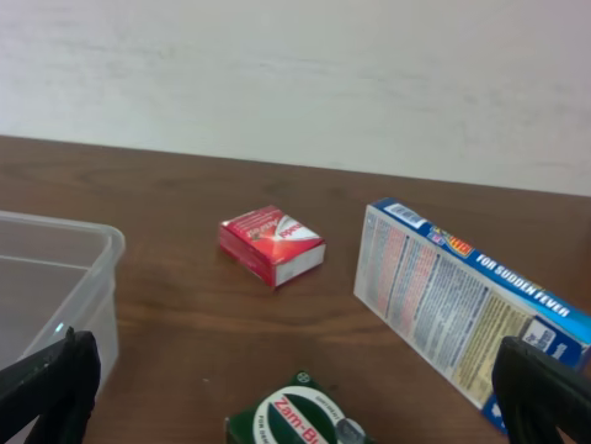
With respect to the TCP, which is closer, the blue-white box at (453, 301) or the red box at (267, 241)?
The blue-white box.
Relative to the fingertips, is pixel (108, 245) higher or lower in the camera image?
Higher.
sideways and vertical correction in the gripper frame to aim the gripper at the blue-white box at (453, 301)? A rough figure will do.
Right: 0.11 m, then down: 0.09 m.
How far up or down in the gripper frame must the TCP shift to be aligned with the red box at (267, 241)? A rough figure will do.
Down: 0.10 m.
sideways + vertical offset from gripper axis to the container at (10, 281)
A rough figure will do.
Left: 0.20 m, then down: 0.08 m.
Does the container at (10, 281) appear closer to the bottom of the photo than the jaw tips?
No.
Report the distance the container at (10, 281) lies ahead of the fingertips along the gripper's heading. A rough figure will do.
Around 0.16 m.
